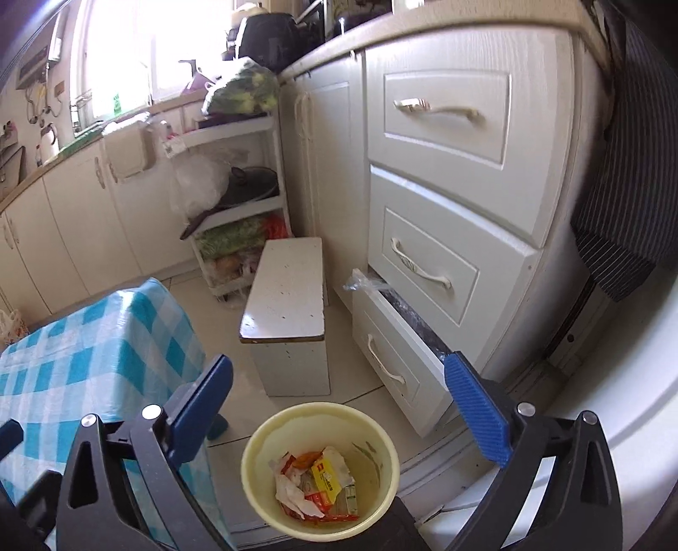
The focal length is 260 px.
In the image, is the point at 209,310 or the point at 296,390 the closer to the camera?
the point at 296,390

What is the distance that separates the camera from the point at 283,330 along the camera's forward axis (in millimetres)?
489

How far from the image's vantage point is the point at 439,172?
284 millimetres

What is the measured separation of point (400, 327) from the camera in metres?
0.439

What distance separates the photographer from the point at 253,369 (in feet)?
2.337

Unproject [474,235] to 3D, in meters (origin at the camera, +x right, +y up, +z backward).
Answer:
(0.158, 0.056, -0.271)

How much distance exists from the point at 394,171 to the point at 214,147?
0.667 m

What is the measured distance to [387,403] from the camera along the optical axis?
61.7 cm

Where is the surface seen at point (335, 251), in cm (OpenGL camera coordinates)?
(-0.9, 9.1, -72.7)

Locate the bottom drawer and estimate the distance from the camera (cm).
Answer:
(394,339), 46.1 cm

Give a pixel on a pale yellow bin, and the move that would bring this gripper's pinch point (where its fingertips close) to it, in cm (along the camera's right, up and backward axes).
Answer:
[297,426], offset (-7.0, -19.9, -25.4)

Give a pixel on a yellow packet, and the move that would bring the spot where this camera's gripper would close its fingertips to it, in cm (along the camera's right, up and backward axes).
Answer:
(326,477), offset (-2.3, -30.6, -24.1)

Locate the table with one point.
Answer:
[85,339]

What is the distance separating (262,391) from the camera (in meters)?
0.655

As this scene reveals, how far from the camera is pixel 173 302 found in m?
0.422

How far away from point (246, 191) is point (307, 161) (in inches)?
9.62

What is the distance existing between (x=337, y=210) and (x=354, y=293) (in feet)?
0.705

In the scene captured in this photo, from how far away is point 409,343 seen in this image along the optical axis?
41.5 cm

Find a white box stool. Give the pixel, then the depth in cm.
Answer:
(288, 314), 52.2 cm

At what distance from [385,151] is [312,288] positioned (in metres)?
0.332

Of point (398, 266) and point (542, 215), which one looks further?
point (398, 266)

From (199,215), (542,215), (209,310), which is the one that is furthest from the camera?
(209,310)
